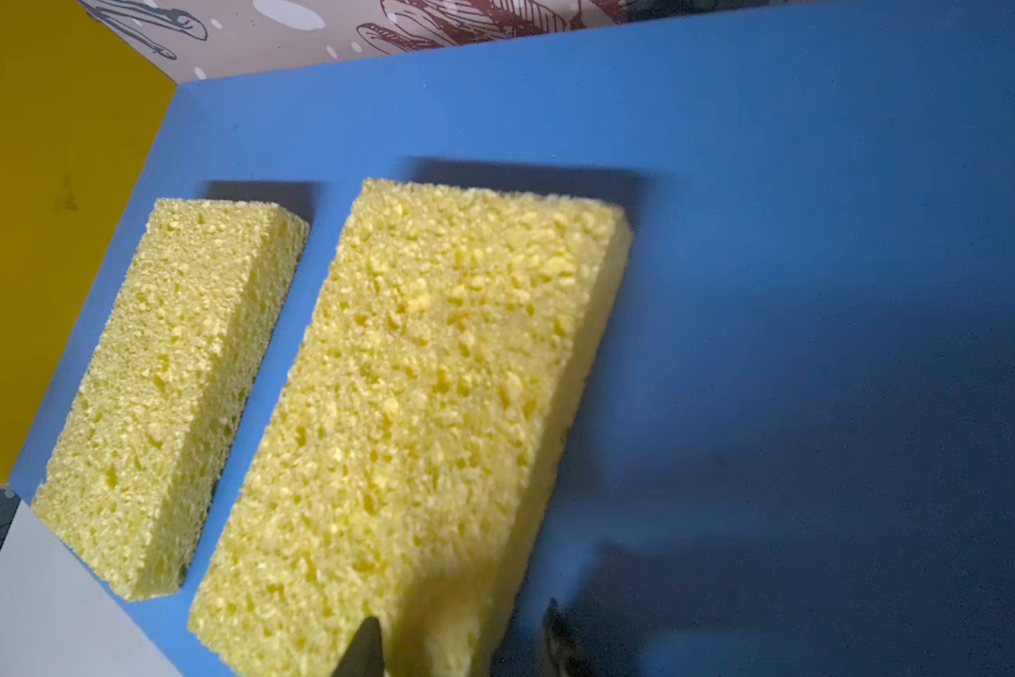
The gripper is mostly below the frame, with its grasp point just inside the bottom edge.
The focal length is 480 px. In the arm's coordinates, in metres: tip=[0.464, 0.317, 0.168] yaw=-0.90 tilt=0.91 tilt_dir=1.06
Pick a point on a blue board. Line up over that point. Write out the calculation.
Blue board: at (843, 559)
Going straight down, the gripper lands at: (462, 640)
Offset right in the picture ≈ 0.067 m
Offset up in the picture ≈ 0.015 m
Picture right, in the arm's axes = (cos(yaw), sin(yaw)) = (cos(-0.90), sin(-0.90)) = (0.622, -0.783)
Picture up, in the arm's axes = (-sin(yaw), cos(yaw)) = (0.783, 0.622)
Move = offset right × picture right + offset up × picture up = 0.067 × (0.622, -0.783) + 0.015 × (0.783, 0.622) = (0.053, -0.043) m
Goal = tip + move = (0.464, 0.317) + (0.053, -0.043) = (0.517, 0.274) m
Length of the move = √(0.053² + (-0.043)²) = 0.068 m
Lined up before moving (within 0.02 m)? 0.068 ≥ 0.02, so no
